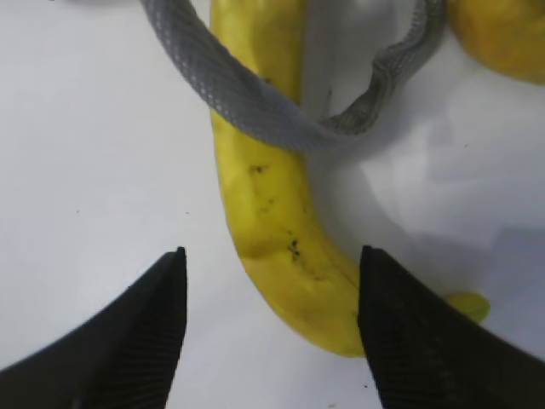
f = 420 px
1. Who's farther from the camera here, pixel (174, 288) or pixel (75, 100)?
pixel (75, 100)
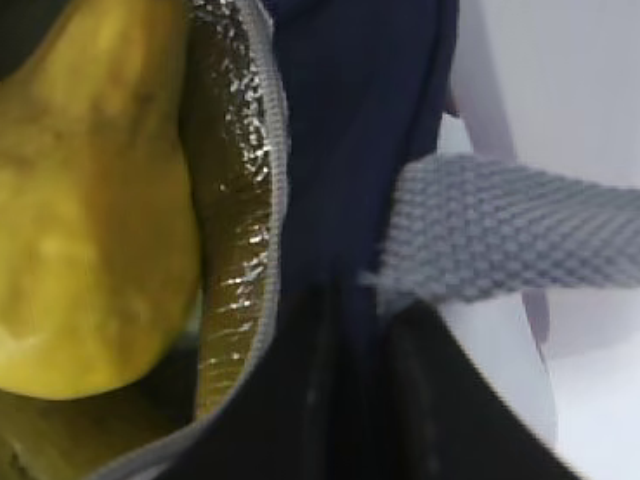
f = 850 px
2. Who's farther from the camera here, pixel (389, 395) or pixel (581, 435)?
pixel (581, 435)
